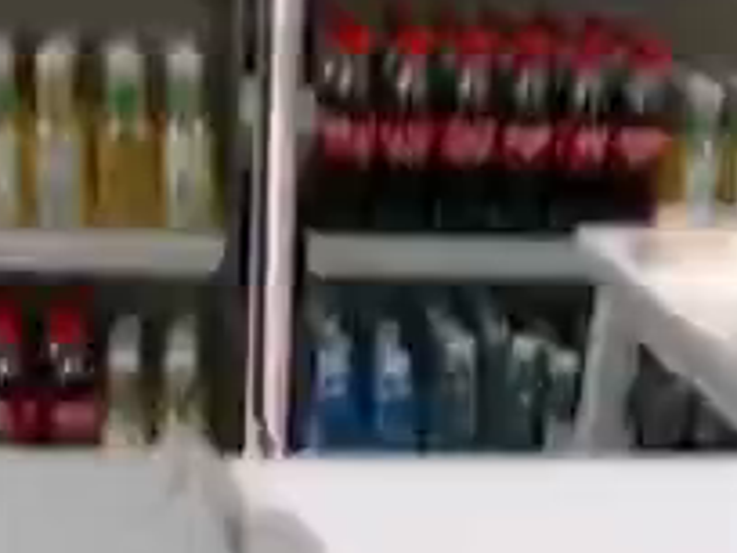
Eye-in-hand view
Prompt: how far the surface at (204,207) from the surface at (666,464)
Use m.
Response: 0.80 metres

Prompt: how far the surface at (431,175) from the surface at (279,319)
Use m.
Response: 0.28 metres

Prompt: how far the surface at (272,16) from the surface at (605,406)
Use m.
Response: 0.54 metres

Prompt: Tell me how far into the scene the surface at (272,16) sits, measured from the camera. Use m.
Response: 1.22 metres

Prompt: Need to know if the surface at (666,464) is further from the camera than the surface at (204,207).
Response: no

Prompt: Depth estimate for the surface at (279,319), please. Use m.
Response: 1.32 metres

